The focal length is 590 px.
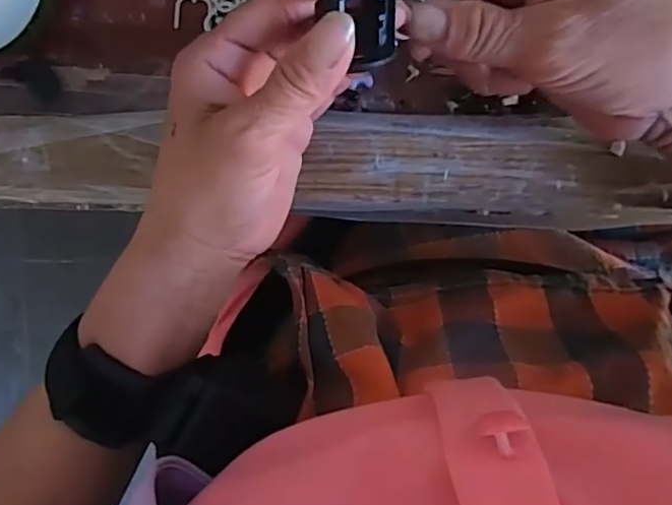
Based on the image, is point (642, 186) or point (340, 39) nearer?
point (340, 39)

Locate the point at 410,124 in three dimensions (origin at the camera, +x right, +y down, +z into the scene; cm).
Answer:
(3.2, -5.8, 27.0)

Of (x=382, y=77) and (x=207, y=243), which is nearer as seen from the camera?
(x=207, y=243)

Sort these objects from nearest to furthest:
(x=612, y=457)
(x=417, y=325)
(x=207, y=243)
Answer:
(x=612, y=457) < (x=207, y=243) < (x=417, y=325)

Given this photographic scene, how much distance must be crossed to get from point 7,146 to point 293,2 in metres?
0.163

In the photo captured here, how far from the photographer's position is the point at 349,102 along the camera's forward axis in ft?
0.917

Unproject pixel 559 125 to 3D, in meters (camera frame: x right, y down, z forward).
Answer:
(0.095, -0.057, 0.273)

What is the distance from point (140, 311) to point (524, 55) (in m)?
0.162

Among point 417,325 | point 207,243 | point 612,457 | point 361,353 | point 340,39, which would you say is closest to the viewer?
point 612,457

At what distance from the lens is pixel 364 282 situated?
1.111 feet

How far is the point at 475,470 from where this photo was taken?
17.0cm

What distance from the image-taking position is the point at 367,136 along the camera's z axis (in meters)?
0.270

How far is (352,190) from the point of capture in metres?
0.273

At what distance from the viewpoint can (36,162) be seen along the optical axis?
26.4 cm

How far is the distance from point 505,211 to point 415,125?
0.184 feet

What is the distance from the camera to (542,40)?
0.650ft

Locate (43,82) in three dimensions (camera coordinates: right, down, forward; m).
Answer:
(-0.148, -0.086, 0.273)

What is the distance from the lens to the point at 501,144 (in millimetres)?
273

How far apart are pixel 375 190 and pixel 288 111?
0.306 feet

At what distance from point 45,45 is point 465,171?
8.40 inches

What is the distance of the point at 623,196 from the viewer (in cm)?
28.0

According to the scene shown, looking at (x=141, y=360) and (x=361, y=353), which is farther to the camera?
(x=361, y=353)

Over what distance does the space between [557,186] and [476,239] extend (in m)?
0.096
